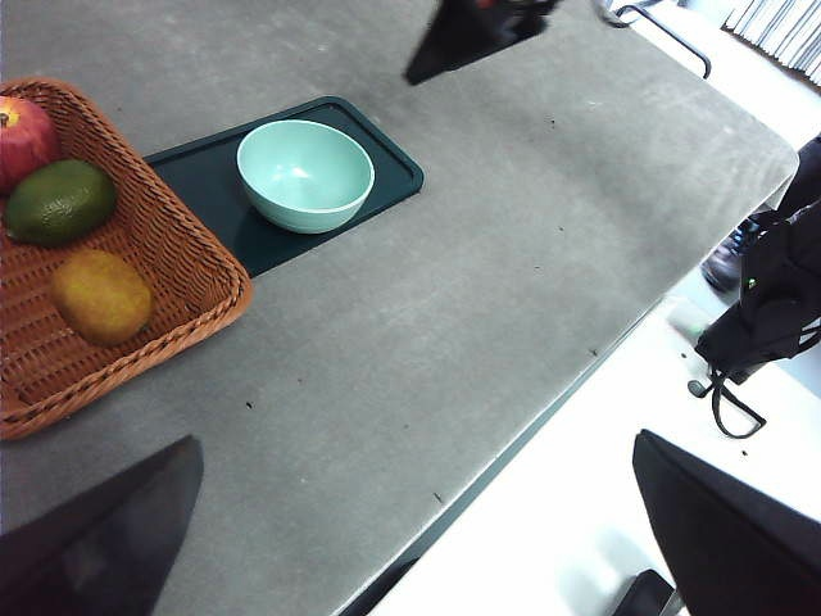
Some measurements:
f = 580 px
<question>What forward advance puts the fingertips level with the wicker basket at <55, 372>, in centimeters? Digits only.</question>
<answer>26.6</answer>
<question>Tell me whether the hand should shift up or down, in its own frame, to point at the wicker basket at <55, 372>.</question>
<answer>down</answer>
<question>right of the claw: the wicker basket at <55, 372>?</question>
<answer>No</answer>
